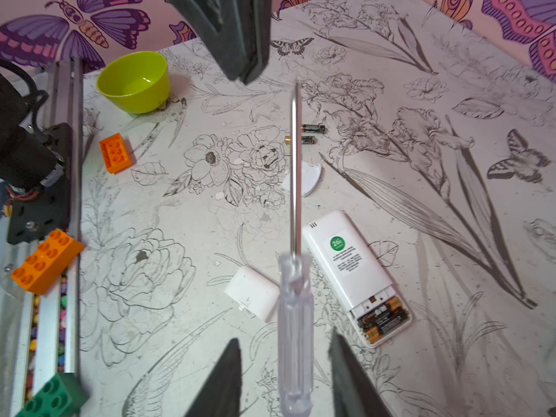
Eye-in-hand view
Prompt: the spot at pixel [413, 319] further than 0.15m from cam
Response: Yep.

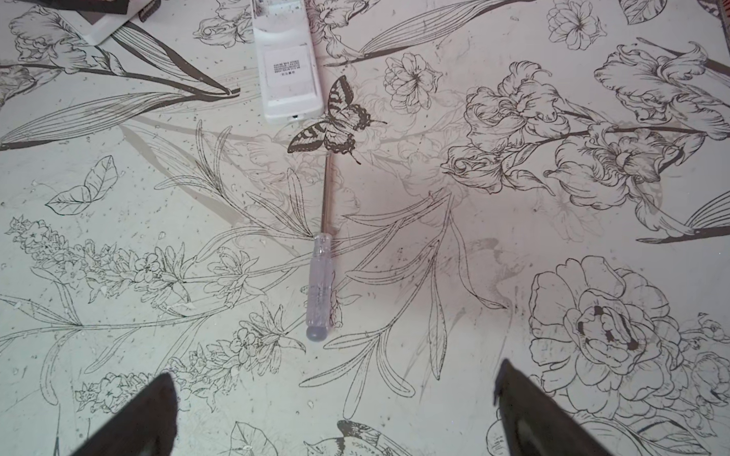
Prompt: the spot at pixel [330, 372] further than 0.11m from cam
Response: Yep.

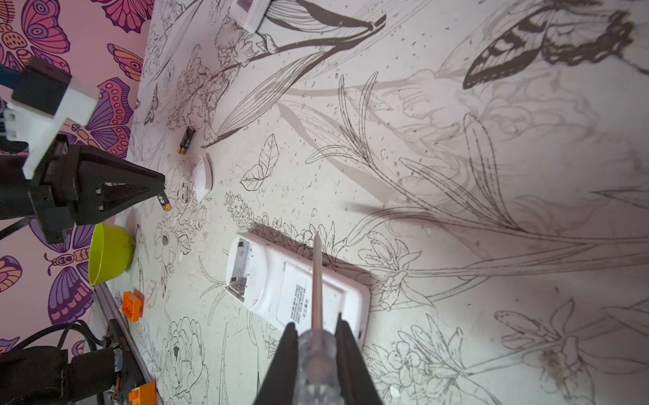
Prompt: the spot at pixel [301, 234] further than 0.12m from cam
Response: Yep.

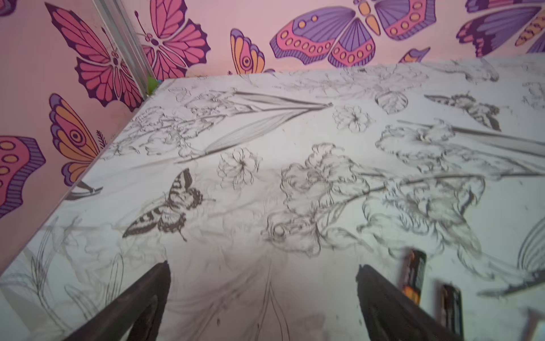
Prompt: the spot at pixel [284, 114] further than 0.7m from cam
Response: Nope.

